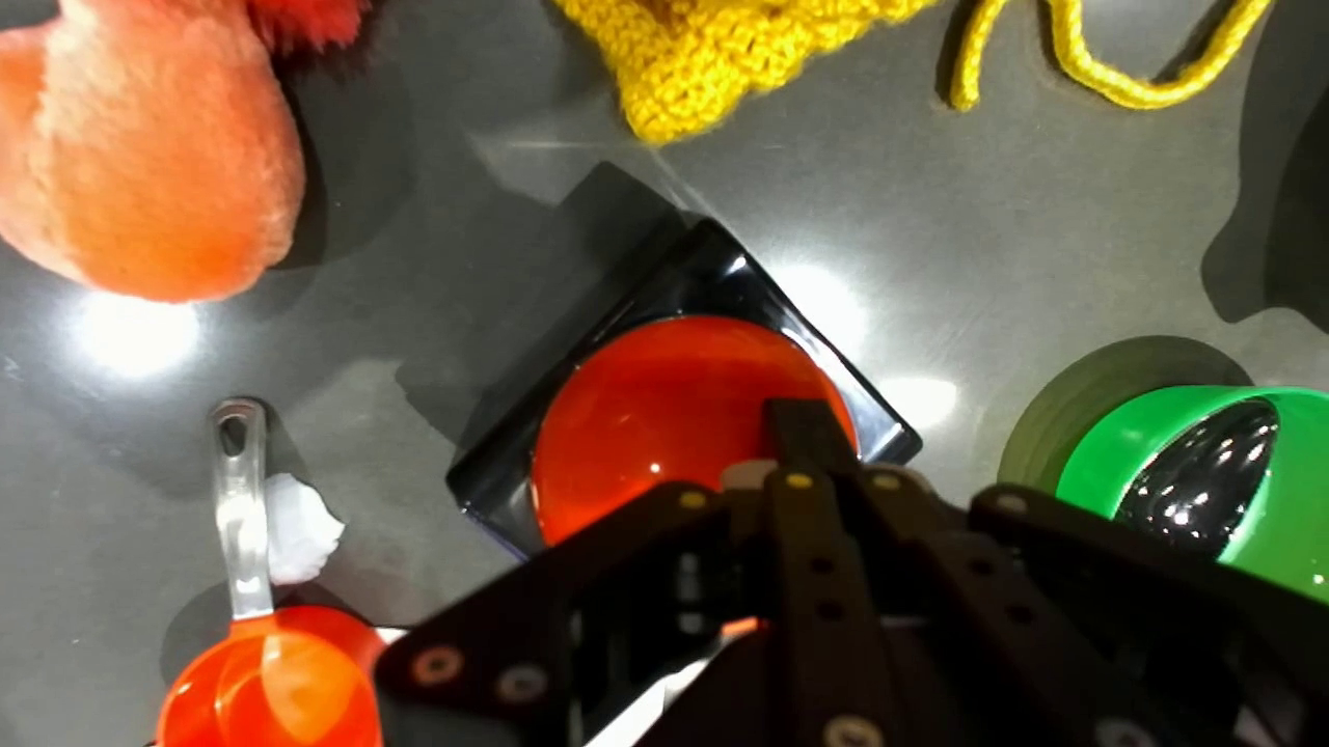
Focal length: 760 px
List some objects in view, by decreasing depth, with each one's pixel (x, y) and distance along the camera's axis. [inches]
- green cup: [1281, 536], 12.4 in
- orange measuring cup: [300, 675], 11.6 in
- white paper scrap: [303, 533], 11.3 in
- yellow knitted cloth: [679, 66], 9.4 in
- black square bowl: [702, 269], 8.4 in
- orange plush toy: [150, 149], 7.5 in

